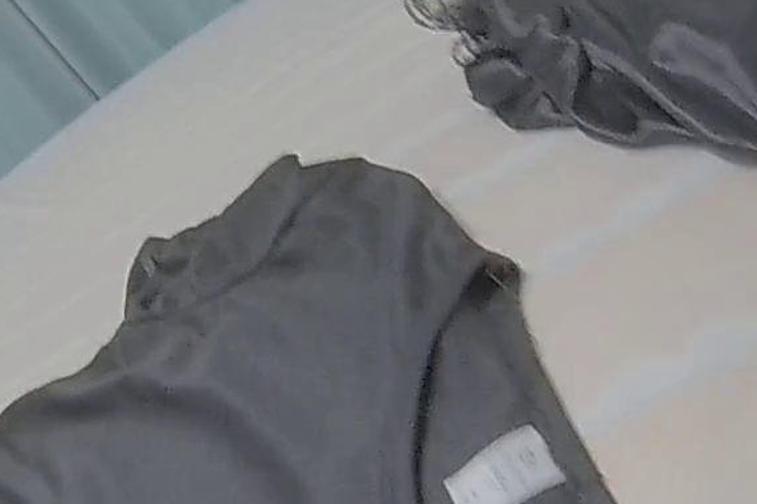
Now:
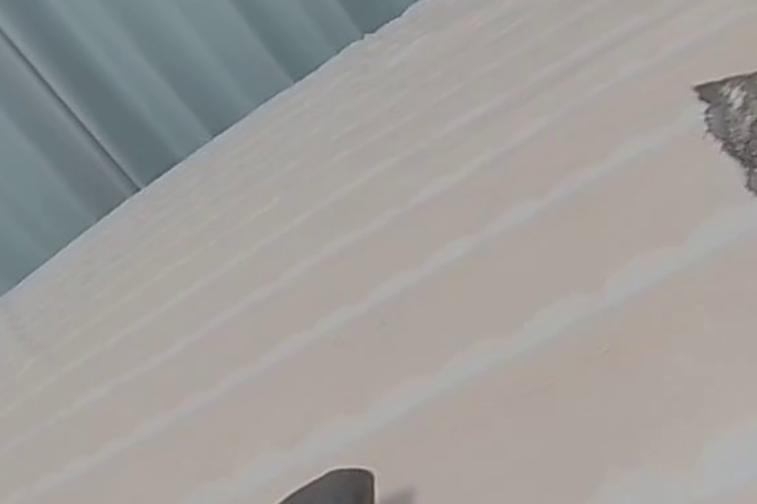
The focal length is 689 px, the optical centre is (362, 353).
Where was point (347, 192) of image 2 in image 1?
[285, 69]
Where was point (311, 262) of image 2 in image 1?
[264, 106]
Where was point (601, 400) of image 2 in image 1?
[395, 123]
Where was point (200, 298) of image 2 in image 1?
[190, 139]
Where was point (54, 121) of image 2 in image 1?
[24, 39]
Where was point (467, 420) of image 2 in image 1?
[343, 143]
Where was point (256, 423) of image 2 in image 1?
[240, 174]
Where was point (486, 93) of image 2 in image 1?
[373, 5]
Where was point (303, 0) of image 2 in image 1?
out of view
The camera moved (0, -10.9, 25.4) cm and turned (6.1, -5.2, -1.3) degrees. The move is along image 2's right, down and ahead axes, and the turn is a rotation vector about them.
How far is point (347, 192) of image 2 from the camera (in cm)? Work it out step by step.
Match in image 1: (285, 69)
Lens distortion: too large to triangulate
Depth ≈ 43.1 cm
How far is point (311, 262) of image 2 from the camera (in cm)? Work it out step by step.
Match in image 1: (264, 106)
Lens distortion: too large to triangulate
Depth ≈ 37.4 cm
